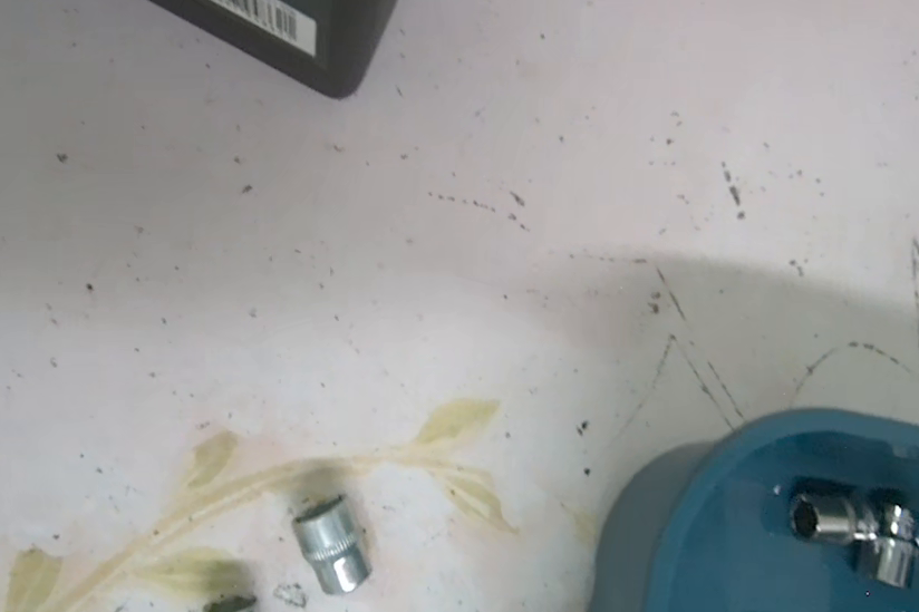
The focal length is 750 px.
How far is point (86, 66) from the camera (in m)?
0.218
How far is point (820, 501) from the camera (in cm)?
25.5
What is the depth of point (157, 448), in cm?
21.9
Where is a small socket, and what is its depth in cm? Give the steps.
Pixel: (330, 537)
Endpoints: (317, 506), (350, 590)
Size in pixels = √((350 - 317)² + (590 - 506)²) = 90 px
True size ≈ 2.5 cm
Distance from the camera = focal length × true size / size in pixels = 750 × 2.5 / 90 = 20.8 cm
